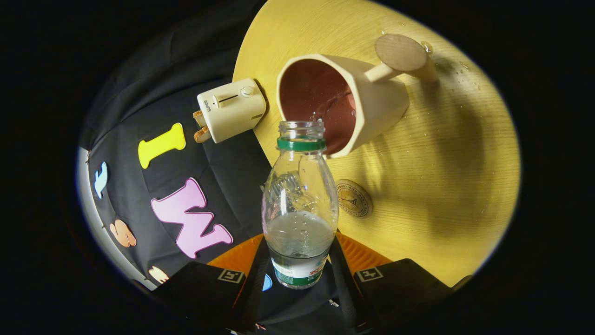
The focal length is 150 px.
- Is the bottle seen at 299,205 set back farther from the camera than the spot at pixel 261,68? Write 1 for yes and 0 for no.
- 0
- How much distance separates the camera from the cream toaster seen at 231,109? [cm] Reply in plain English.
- The range from the camera to the cream toaster seen at 231,109 is 28.1 cm.
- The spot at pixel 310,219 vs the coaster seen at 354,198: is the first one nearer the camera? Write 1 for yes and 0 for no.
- 1
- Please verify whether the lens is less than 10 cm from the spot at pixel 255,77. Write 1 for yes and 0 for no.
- 0
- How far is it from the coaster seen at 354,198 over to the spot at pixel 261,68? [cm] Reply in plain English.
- In the real scene, the coaster seen at 354,198 and the spot at pixel 261,68 are separated by 40.9 cm, point to point.
